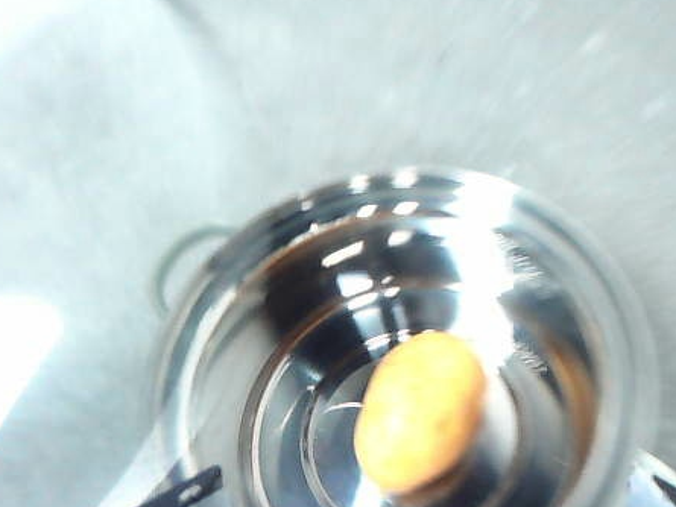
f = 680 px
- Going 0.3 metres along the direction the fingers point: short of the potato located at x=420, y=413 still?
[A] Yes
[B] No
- [B]
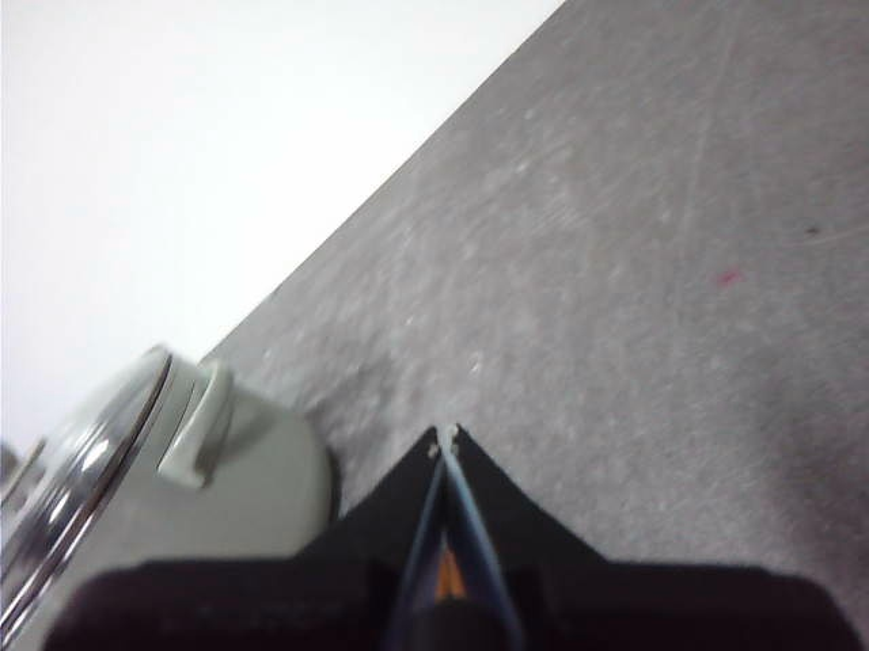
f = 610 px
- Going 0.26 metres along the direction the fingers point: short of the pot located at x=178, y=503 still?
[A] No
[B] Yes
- [A]
